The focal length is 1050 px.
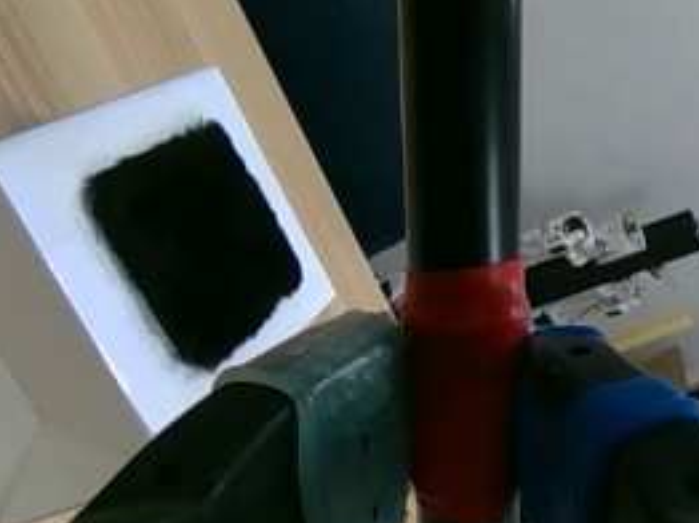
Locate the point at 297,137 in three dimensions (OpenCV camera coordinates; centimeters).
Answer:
(-3.0, -7.7, 67.9)

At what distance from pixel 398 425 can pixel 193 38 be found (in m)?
0.517

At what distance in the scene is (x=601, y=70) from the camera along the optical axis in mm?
1914

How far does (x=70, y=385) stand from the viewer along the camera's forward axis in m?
0.353

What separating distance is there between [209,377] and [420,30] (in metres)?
0.286

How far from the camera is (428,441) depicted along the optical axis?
0.398 ft

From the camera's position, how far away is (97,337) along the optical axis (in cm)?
34.5

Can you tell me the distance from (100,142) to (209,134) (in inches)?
2.62

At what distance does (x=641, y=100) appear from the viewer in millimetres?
1979

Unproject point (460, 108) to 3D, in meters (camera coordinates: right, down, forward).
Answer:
(0.012, -0.016, 0.111)

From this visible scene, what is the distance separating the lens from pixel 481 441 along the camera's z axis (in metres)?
0.119

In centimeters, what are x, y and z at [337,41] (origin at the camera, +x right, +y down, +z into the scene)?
(-0.6, -14.6, 72.1)

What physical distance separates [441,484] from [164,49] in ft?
1.614

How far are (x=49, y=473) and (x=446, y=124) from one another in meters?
0.293

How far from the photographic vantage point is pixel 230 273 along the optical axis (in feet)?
1.347

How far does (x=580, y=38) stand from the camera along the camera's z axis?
6.086 ft

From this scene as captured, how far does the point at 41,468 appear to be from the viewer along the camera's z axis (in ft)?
1.215
